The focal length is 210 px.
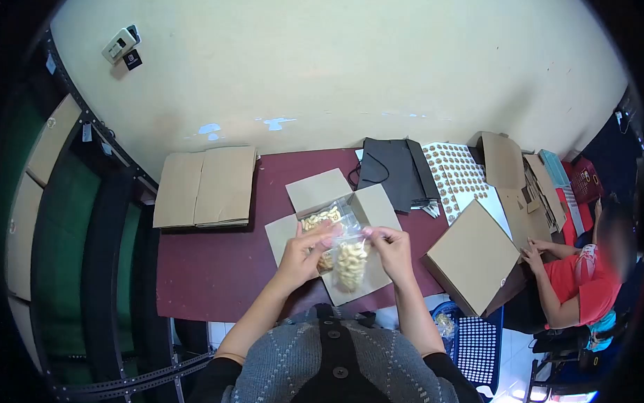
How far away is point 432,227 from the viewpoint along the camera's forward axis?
75.1cm

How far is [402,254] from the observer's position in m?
0.348

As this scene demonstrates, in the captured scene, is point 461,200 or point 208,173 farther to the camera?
point 461,200

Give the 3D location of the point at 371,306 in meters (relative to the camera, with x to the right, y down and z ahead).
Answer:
(0.157, 0.331, 0.605)

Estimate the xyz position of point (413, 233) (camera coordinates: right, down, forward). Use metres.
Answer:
(0.336, 0.115, 0.734)

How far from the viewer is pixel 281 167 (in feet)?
2.763

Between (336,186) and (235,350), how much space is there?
1.771ft

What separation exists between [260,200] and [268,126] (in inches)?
10.67

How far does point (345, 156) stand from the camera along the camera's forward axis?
88.3 cm

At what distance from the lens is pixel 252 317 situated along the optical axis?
337 mm

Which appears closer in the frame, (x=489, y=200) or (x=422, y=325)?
(x=422, y=325)

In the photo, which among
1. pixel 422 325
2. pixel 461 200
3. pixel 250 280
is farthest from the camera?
pixel 461 200

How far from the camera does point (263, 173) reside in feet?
2.719

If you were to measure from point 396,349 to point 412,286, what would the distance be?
5.22 inches

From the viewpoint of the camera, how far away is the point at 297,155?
2.897ft

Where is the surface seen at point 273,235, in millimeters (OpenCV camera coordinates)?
(-142, 99, 608)

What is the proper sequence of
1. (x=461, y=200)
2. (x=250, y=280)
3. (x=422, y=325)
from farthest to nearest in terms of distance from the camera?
(x=461, y=200)
(x=250, y=280)
(x=422, y=325)

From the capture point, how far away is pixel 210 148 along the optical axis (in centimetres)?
73.2

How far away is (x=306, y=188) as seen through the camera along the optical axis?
2.200ft

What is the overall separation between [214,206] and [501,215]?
4.003ft

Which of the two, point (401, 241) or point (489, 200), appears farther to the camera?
point (489, 200)

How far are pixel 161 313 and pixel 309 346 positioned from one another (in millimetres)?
691

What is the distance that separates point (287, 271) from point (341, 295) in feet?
0.909
